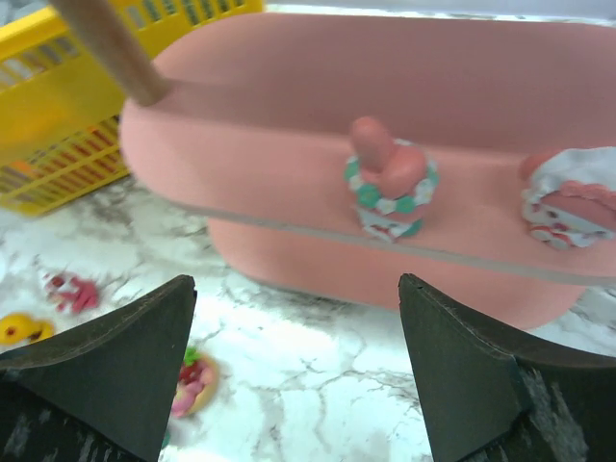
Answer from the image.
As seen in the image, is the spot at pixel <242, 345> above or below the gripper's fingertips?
The spot at pixel <242, 345> appears below the gripper's fingertips in the image.

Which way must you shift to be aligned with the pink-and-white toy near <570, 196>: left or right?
I'm going with right.

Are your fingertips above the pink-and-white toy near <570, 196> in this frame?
No.

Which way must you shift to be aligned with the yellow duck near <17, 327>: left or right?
I'm going with left.

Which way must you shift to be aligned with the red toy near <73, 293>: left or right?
I'm going with left.

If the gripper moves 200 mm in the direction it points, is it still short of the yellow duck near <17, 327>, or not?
no

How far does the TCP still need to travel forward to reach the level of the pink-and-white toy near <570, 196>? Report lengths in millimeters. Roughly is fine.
31 mm or so.

